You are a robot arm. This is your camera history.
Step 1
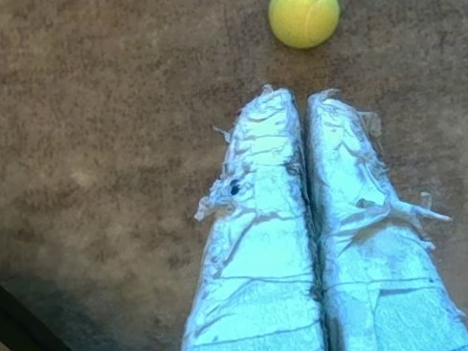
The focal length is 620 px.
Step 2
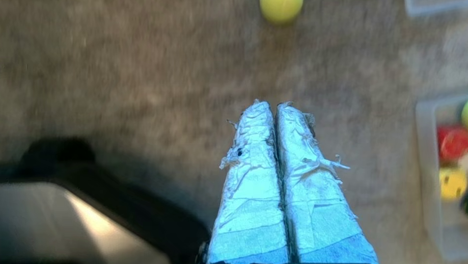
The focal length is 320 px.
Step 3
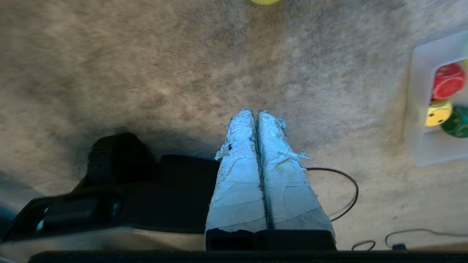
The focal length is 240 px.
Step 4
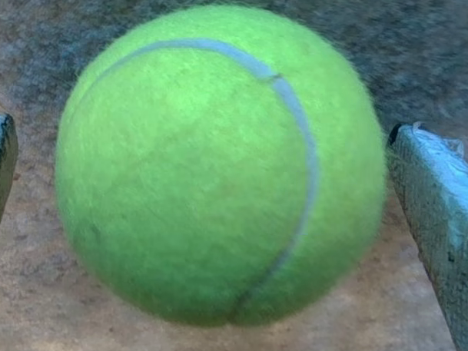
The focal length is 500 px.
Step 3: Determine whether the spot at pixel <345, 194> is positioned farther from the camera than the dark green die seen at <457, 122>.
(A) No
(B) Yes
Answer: B
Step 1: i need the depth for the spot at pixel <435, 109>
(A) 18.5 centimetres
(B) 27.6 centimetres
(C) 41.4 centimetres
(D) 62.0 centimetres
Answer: D
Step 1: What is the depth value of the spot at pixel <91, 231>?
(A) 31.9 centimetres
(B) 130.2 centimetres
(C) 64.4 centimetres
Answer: C
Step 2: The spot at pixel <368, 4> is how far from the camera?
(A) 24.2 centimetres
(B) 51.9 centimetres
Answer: B
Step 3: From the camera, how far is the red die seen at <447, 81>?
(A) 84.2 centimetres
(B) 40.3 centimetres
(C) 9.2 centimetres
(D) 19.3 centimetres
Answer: B
